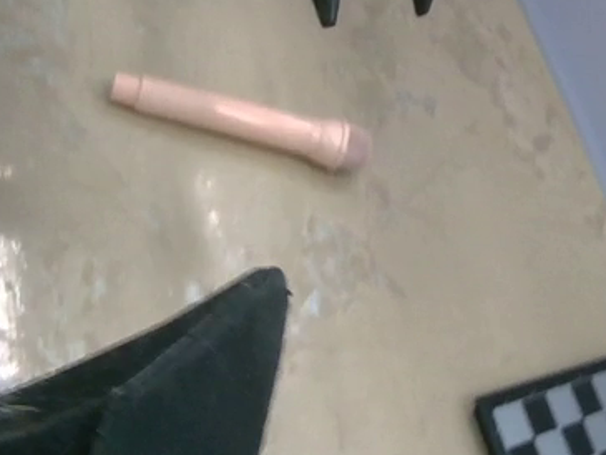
The camera sees the point at x=249, y=102 at a depth of 0.719m.
The distance from the camera to the point at x=273, y=449 is 0.578m.
Depth comparison of the point at x=332, y=195 and the point at x=53, y=309: the farther is the point at x=332, y=195.
The distance from the camera to the point at x=583, y=442 is 0.673m.
From the viewpoint of this photo, the point at x=596, y=322 is 0.783m away.
The distance from the camera to the point at x=382, y=274 is 0.691m.
